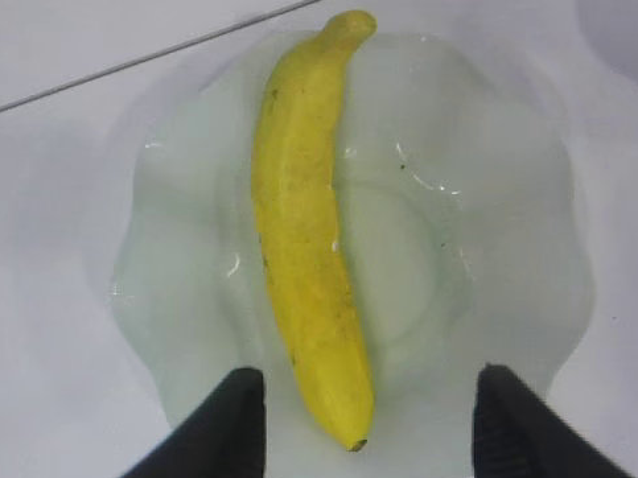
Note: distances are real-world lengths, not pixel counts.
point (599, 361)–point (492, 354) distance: 56 mm.
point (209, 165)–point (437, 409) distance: 165 mm.
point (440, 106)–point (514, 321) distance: 119 mm.
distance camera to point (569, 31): 350 mm.
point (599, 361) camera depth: 334 mm.
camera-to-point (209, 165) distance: 320 mm.
